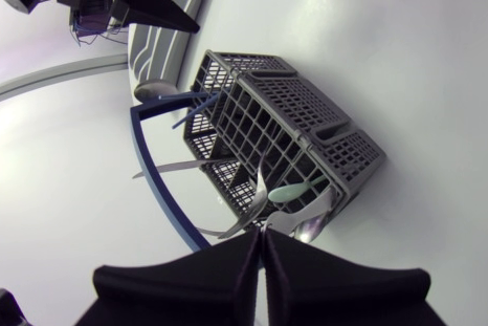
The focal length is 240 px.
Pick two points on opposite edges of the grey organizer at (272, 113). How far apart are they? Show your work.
Actual size ≈ 17.8 cm
Edge pixels: (219, 191), (314, 87)
Size in the image = sqrt((314 - 219)^2 + (191 - 87)^2) = 141 px
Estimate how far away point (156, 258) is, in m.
0.656
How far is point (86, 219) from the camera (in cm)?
61.4
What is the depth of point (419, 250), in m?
0.245
